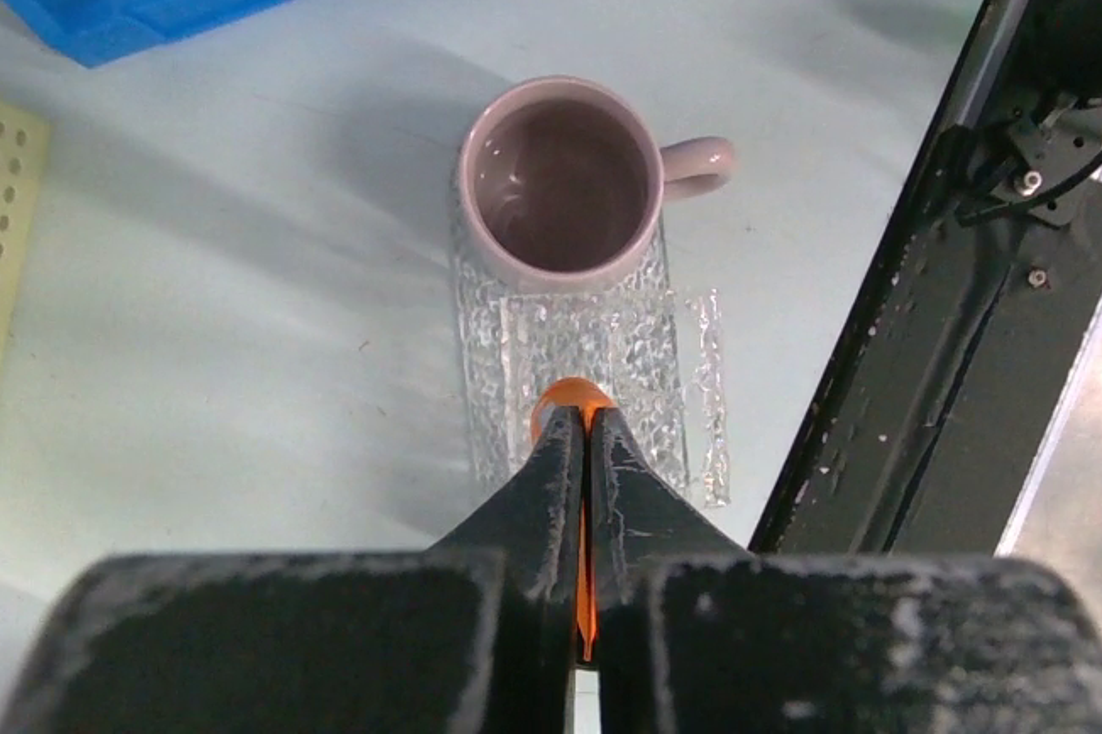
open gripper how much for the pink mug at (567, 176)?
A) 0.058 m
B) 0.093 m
B)
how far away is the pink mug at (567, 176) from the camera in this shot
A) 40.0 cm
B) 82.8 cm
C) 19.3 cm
A)
